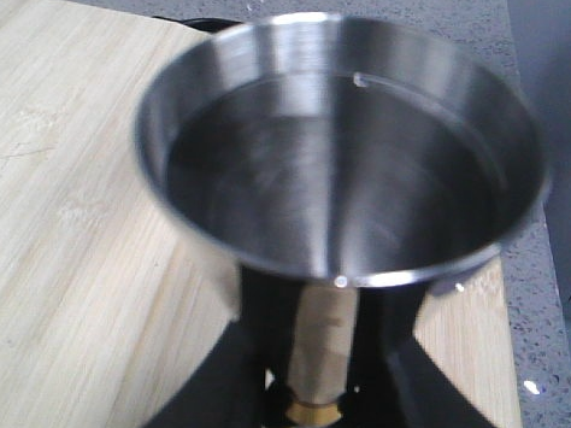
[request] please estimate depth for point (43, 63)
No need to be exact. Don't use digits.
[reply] thirty centimetres
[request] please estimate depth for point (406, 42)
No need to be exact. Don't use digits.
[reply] ten centimetres
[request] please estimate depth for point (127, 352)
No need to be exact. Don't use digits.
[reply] twenty centimetres
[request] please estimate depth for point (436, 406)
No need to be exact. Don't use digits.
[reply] eight centimetres
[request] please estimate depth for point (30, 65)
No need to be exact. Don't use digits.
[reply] thirty centimetres
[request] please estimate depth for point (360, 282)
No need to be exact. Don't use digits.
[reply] six centimetres
